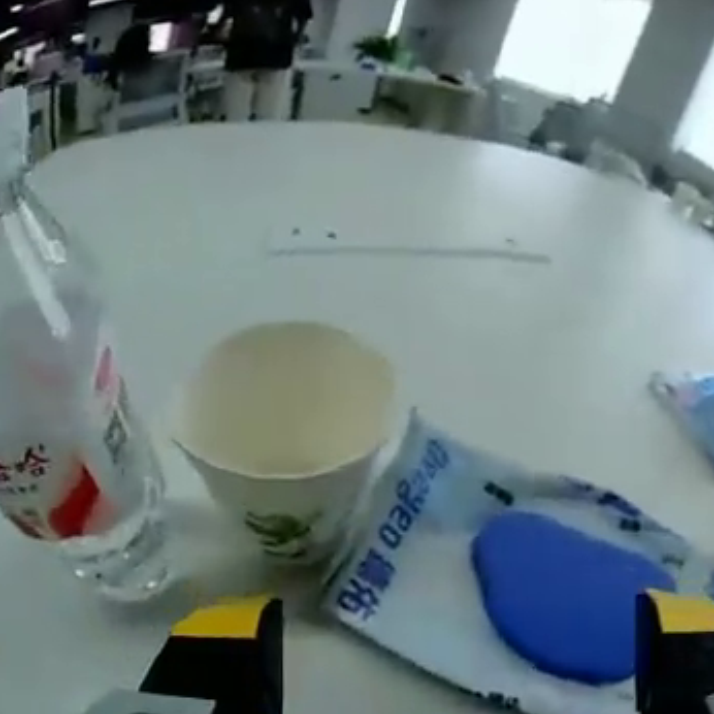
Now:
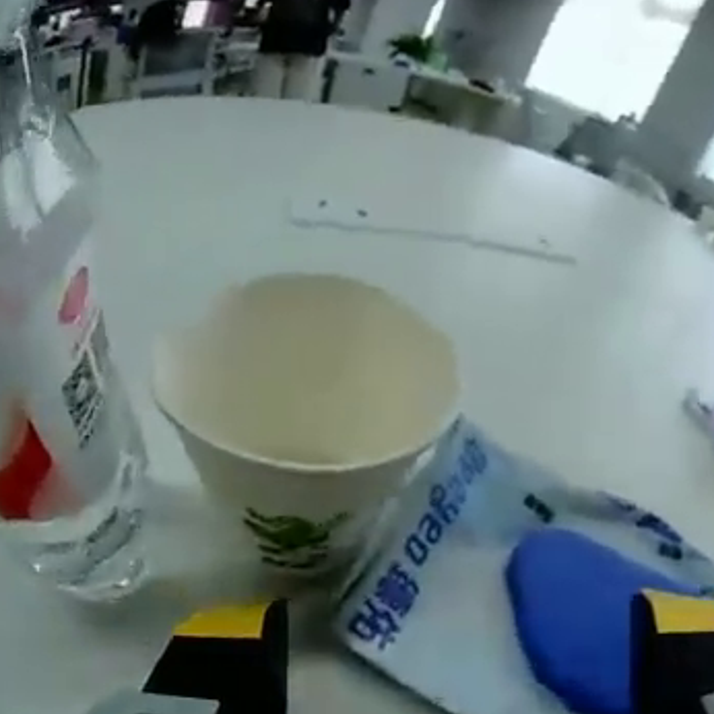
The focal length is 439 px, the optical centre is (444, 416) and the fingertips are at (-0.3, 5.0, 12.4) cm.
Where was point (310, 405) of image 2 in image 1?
[290, 425]
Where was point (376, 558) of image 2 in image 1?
[355, 546]
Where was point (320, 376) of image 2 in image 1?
[298, 402]
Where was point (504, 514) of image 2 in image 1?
[467, 503]
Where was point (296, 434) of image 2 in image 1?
[280, 449]
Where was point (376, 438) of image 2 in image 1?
[340, 446]
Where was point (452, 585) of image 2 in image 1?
[424, 565]
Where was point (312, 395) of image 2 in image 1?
[294, 417]
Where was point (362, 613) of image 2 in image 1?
[347, 590]
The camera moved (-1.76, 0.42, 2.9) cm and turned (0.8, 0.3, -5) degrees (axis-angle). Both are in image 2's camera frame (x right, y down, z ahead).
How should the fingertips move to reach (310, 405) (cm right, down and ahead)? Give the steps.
In image 1: (290, 425)
Lens distortion: too large to triangulate
Estimated depth ≈ 13.7 cm
Right of the camera = (x − centre x) × depth ÷ focal length = (310 − 444) × 13.7 ÷ 439 = -4.2 cm
Down from the camera = (y − centre y) × depth ÷ focal length = (405 − 416) × 13.7 ÷ 439 = -0.3 cm
Offset = (right, down, depth) − fingertips = (-4.2, -0.3, 13.7) − (-0.3, 5.0, 12.4) = (-3.9, -5.3, 1.3) cm
Is that point where the fingertips would close? no
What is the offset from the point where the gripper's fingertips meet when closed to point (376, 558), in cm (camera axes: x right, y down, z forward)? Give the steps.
In image 1: (355, 546)
Lens distortion: small
Corrected for the turn = (355, 546) rotated by (-0.8, -0.3, 5) degrees = (341, 544)
Parallax in x = 341 − 376 = -35 px
Pixels from centre = 341 − 444 = -103 px
Depth = (focal length × move right − pixels from centre × move ahead) ÷ parallax = (439 × (-1.76) − (-103) × 2.9) ÷ (-35) = (-772.64 − (-298.7)) ÷ (-35) = -473.94 ÷ (-35) = 13.5 cm
Right of the camera ≈ -2.2 cm
Down from the camera ≈ 4.6 cm
Offset = (right, down, depth) − fingertips = (-2.2, 4.6, 13.5) − (-0.3, 5.0, 12.4) = (-1.9, -0.4, 1.1) cm
Is that point where the fingertips would close? maybe
